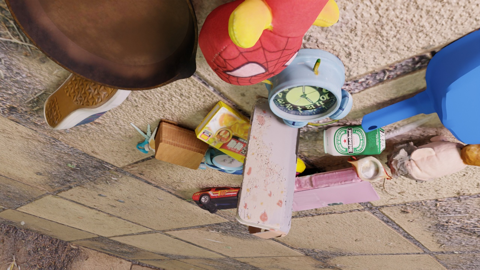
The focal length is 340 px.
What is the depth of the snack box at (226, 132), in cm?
65.1
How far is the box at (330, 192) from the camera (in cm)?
78.9
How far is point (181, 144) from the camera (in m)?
0.67
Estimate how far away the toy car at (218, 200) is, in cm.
97.6
